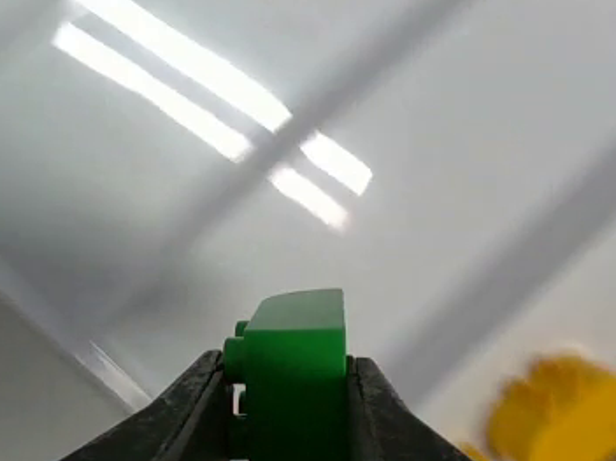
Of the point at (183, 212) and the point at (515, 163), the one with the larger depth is the point at (515, 163).
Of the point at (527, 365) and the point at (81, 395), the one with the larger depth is the point at (527, 365).
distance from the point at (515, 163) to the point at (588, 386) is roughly 10.0 cm
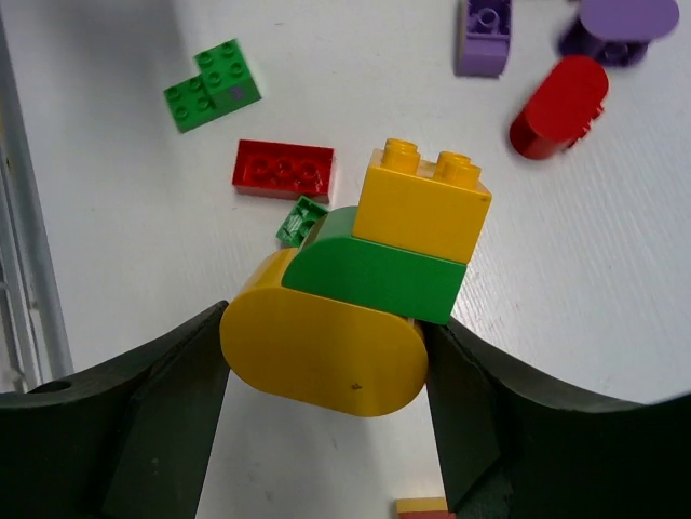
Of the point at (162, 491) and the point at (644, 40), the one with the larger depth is the point at (644, 40).
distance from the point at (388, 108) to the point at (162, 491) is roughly 27.1 cm
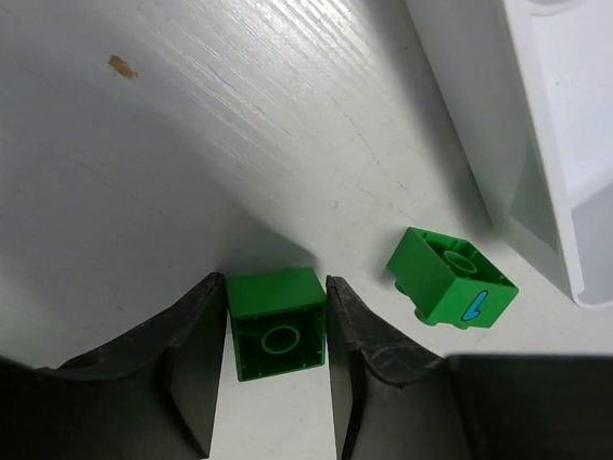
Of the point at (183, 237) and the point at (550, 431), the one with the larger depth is the point at (183, 237).
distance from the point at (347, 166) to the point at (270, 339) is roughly 6.3 cm
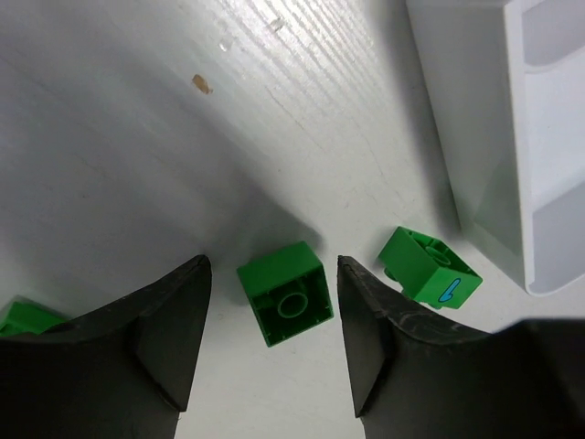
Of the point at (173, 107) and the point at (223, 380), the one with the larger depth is the point at (223, 380).
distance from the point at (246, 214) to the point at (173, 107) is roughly 4.9 cm
